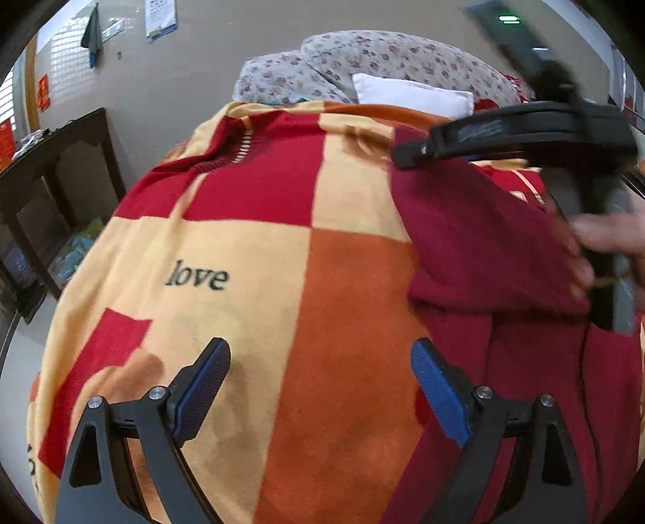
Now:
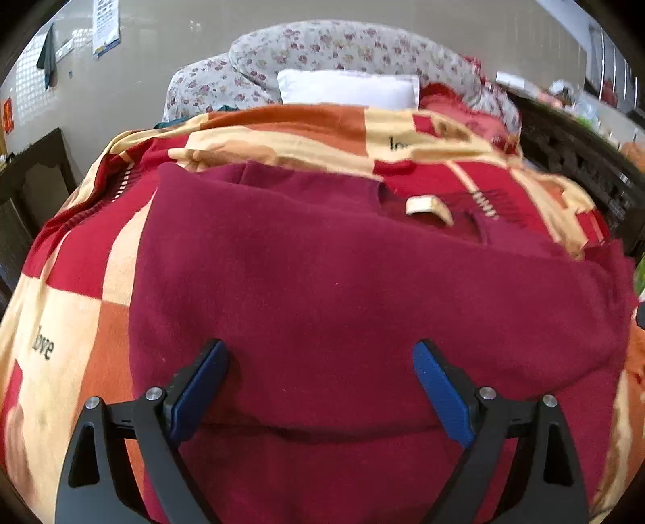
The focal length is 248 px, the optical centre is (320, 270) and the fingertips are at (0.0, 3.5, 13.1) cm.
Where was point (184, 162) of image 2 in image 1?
[338, 135]
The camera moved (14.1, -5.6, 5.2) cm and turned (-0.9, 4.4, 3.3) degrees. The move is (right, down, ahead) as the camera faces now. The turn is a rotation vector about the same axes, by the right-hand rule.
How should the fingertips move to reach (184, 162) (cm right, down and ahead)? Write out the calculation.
In image 1: (338, 135)
Lens distortion: too large to triangulate
Depth ≈ 21.9 cm
Right of the camera ≈ -14.8 cm
Down from the camera ≈ -11.7 cm
From the fingertips = (right, down, depth) - fingertips = (-14.8, -11.7, 21.9) - (0.0, 3.5, 13.1) = (-14.8, -15.2, 8.8) cm
Would closing now pinch that exact spot? no
